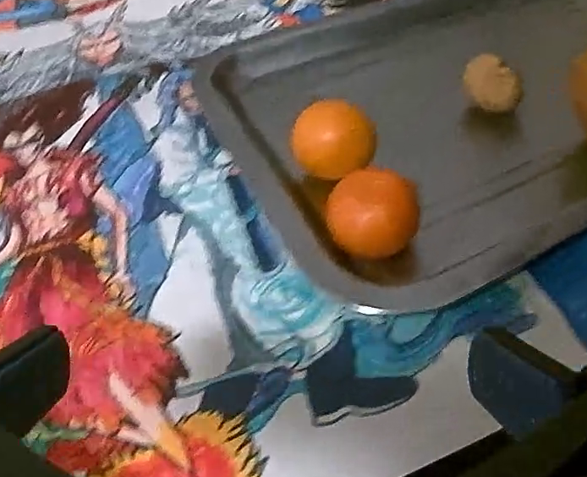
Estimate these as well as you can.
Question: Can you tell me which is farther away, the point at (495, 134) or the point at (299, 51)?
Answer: The point at (299, 51)

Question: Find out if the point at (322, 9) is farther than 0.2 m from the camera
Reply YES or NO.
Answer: YES

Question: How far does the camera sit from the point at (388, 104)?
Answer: About 0.302 m

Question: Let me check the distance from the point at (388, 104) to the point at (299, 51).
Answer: About 0.067 m

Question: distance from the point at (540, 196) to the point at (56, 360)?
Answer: About 0.197 m

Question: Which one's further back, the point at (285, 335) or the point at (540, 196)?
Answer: The point at (540, 196)

